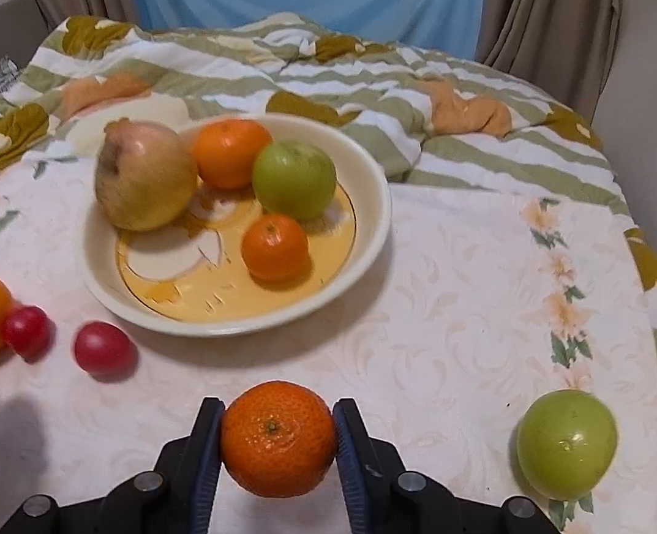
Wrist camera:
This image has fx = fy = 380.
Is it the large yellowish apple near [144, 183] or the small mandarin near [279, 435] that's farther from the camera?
large yellowish apple
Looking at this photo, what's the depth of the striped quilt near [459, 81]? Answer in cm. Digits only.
86.9
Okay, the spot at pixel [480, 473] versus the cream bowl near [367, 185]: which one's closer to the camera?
spot at pixel [480, 473]
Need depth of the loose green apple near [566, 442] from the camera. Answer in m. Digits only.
0.129
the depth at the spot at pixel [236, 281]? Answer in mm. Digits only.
214
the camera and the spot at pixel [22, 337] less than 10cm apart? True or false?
False
